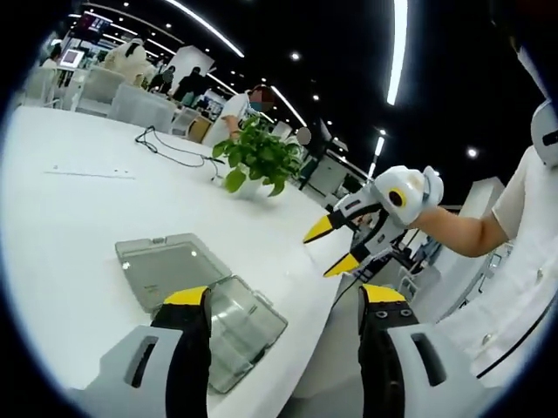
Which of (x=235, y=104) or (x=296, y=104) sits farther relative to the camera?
(x=296, y=104)

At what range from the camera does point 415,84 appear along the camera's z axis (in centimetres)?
182.2

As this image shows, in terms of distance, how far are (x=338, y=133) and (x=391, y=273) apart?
13.788ft

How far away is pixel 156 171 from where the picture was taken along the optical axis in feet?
1.561

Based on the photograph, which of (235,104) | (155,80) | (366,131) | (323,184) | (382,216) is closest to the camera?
(382,216)

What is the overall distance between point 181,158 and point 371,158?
213.68 inches

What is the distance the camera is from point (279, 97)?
4666mm

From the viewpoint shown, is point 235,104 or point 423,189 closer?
point 423,189

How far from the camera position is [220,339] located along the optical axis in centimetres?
19.4

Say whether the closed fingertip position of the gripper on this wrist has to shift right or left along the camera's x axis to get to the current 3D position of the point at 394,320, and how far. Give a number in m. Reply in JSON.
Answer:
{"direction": "right", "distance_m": 0.049}

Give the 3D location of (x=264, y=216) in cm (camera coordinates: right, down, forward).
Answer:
(-7.2, 3.1, 71.0)

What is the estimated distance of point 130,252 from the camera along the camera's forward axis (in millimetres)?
190

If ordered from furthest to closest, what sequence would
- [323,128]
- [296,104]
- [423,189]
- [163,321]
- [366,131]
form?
1. [296,104]
2. [366,131]
3. [323,128]
4. [423,189]
5. [163,321]

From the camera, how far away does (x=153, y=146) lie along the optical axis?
2.009 feet

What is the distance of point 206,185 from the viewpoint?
62.1 cm

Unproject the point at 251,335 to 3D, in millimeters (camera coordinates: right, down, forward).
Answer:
(-48, 194, 228)

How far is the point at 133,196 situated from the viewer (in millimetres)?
316

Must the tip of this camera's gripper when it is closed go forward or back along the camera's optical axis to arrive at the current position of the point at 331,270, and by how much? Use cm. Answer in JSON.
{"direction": "forward", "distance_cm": 10.8}

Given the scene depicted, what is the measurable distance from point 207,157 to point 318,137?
138.8 centimetres

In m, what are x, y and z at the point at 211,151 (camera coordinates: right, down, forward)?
(-0.497, -0.398, 1.165)

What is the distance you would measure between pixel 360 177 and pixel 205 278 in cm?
561.9

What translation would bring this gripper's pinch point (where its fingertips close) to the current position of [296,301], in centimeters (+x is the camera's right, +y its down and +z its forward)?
(2.5, 14.8, 25.2)

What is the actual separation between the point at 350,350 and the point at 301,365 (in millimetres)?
90

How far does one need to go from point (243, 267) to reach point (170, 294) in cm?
19.8

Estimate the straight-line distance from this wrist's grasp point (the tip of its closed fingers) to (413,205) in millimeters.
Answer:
174

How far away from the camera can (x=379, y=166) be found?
4.934 metres
